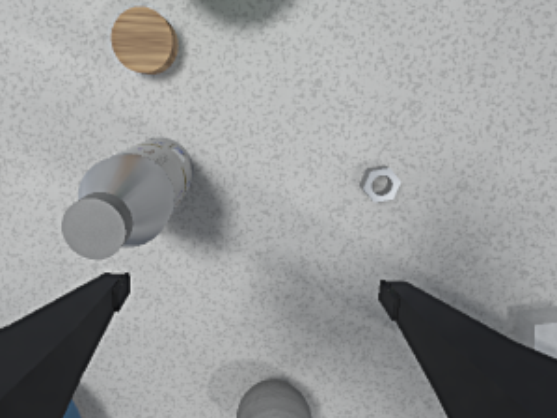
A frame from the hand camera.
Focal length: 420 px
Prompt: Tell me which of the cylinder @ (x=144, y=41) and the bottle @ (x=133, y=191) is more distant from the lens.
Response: the cylinder

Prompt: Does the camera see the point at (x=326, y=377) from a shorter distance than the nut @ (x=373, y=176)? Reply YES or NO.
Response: NO

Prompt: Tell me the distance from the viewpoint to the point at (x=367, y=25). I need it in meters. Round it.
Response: roughly 0.32 m

